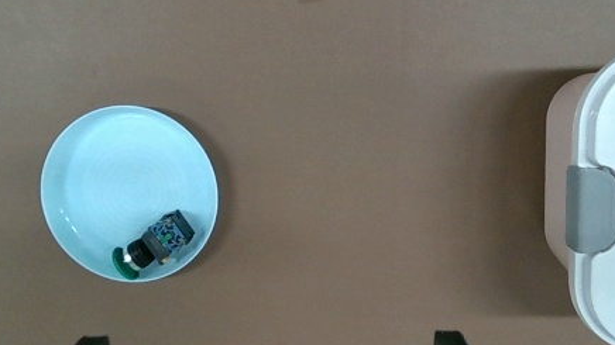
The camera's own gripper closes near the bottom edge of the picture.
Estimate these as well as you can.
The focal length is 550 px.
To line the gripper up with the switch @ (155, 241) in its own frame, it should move 14.5 cm to the left and 7.6 cm down.
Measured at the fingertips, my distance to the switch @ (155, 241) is 41.2 cm.
